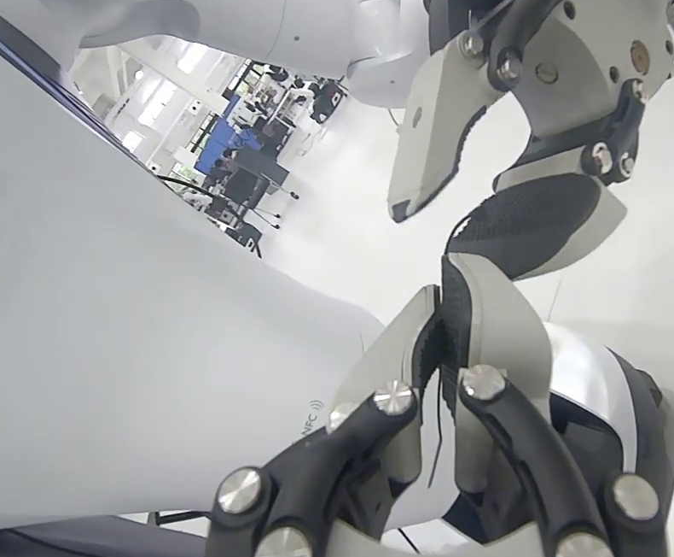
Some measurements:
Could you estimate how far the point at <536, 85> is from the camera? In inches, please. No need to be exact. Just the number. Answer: 5
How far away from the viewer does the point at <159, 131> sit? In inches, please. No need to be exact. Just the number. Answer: 192
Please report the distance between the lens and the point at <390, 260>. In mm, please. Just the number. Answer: 2221
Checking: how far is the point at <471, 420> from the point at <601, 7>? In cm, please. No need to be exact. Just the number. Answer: 13
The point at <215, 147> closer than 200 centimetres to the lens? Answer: no
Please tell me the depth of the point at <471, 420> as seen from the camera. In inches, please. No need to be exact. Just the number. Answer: 3
